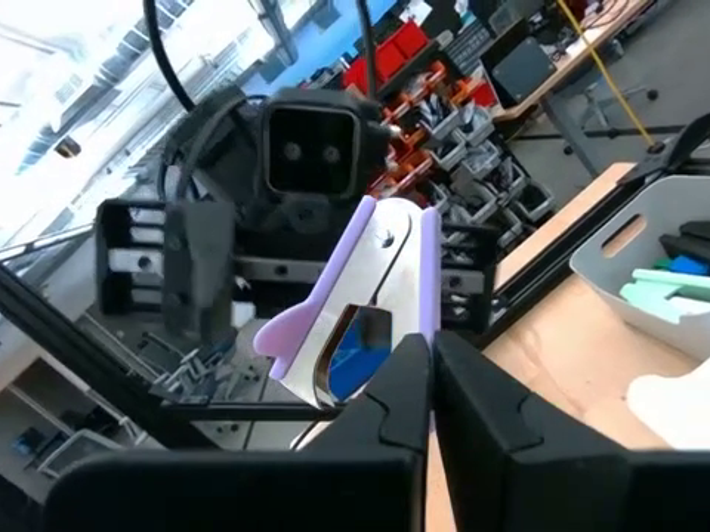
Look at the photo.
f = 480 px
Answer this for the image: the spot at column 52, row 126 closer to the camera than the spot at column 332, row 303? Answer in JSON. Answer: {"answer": false}
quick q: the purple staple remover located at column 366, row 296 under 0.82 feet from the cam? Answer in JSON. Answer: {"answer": true}
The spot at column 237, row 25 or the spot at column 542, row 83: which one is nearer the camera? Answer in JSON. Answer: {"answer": "spot at column 542, row 83"}
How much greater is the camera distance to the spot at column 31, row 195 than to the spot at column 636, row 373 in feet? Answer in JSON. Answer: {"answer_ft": 11.5}
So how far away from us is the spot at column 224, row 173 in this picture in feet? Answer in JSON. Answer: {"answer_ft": 0.9}
